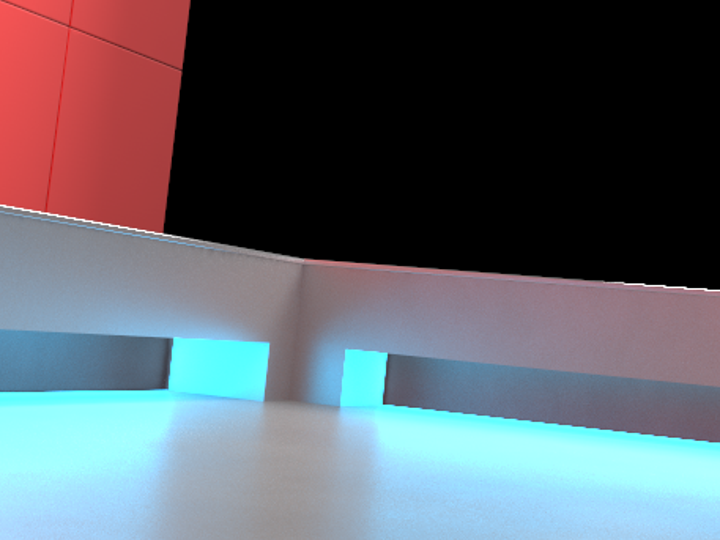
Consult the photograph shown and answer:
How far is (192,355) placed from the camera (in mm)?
2506

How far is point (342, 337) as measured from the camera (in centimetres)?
250

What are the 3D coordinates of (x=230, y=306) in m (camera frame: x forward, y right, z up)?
(2.31, -0.21, -0.06)

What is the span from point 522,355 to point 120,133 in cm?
141

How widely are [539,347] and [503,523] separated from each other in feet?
4.02

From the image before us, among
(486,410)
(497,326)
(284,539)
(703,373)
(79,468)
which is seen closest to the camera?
(284,539)

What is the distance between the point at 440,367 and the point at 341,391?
0.23 m

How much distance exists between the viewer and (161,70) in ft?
11.6

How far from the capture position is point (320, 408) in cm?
239

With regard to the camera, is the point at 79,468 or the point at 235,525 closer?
the point at 235,525

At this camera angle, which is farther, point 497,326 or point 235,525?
point 497,326

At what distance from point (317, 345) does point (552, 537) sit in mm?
1449

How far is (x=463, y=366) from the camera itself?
103 inches

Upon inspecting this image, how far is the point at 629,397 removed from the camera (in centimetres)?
249

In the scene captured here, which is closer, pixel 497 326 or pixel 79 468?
pixel 79 468

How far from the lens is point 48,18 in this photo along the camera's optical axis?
10.2 ft

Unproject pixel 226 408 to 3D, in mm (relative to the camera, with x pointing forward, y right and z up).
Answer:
(2185, -204, -210)

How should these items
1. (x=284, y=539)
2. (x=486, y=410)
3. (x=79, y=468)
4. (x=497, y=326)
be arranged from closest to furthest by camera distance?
(x=284, y=539), (x=79, y=468), (x=497, y=326), (x=486, y=410)

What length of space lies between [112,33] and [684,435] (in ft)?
5.51

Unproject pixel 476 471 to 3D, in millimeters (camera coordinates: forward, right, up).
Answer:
(1551, 128, -219)

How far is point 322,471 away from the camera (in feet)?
4.64

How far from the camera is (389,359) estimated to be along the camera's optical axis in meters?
2.68

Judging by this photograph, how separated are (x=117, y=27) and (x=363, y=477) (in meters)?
2.18
